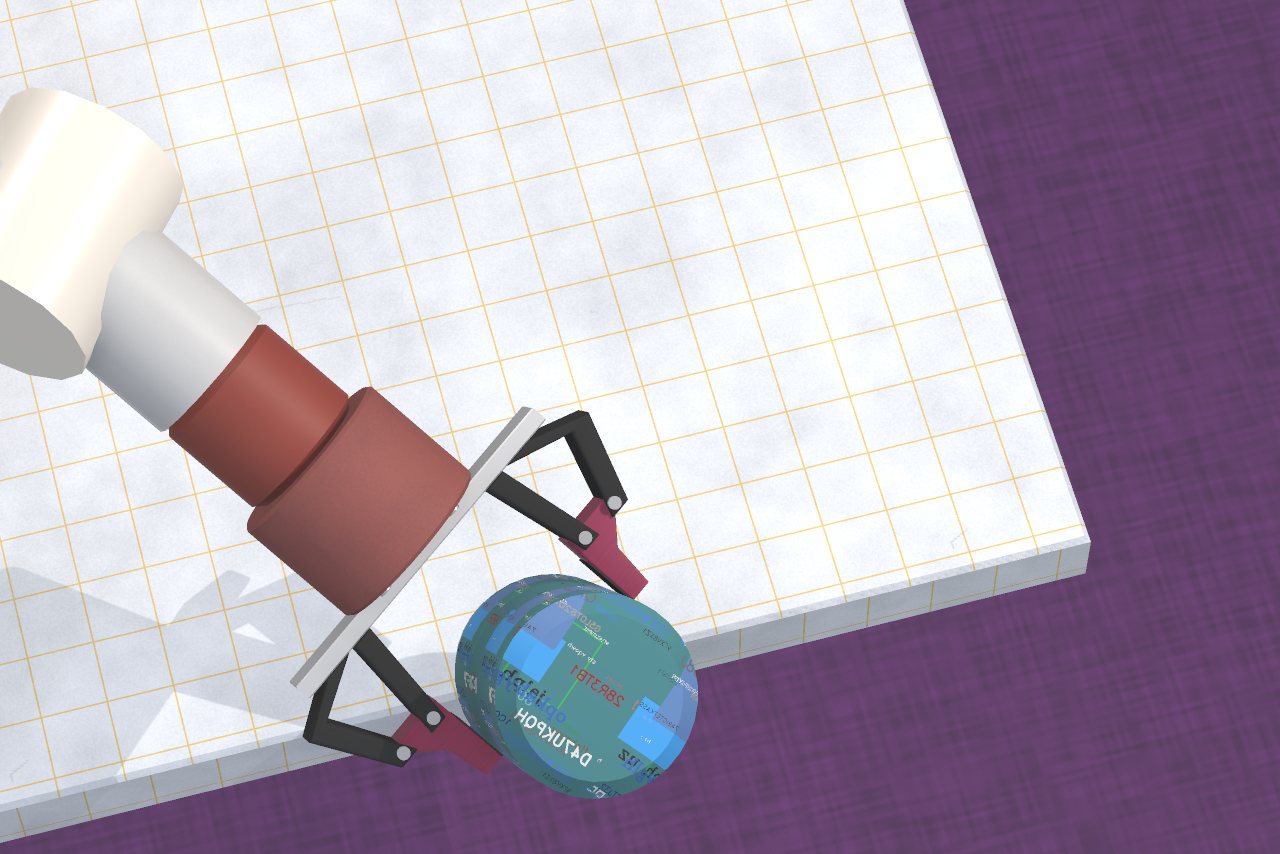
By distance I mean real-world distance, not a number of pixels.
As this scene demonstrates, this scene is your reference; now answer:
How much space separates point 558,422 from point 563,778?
0.125 metres

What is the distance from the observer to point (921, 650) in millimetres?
2447

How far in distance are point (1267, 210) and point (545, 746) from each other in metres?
1.118

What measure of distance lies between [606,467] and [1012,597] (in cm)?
91.0

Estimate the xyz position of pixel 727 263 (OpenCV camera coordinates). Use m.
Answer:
(0.032, -0.060, 1.762)

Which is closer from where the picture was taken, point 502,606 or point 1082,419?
point 502,606

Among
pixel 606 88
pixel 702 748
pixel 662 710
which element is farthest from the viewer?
pixel 702 748

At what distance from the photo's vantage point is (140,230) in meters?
1.543

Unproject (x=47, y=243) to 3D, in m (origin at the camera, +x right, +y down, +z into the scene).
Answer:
(-0.187, -0.058, 1.518)

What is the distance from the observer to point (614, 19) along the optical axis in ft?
5.939

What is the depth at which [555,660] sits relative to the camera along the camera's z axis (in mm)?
1528

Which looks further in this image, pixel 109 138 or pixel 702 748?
pixel 702 748

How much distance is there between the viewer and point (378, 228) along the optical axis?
177.0cm

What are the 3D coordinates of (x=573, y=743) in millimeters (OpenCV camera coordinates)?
(-21, 101, 1531)

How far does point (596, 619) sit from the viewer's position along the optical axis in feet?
5.021

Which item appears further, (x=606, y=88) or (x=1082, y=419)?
(x=1082, y=419)

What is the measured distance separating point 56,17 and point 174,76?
53 mm

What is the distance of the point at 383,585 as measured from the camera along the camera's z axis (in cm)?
155.0

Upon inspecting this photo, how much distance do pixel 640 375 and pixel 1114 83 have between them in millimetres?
912

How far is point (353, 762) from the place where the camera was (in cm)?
242.2

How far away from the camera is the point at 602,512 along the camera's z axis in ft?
5.180

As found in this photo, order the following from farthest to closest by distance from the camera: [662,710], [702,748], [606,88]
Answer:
[702,748]
[606,88]
[662,710]

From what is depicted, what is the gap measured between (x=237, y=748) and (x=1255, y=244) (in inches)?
40.01
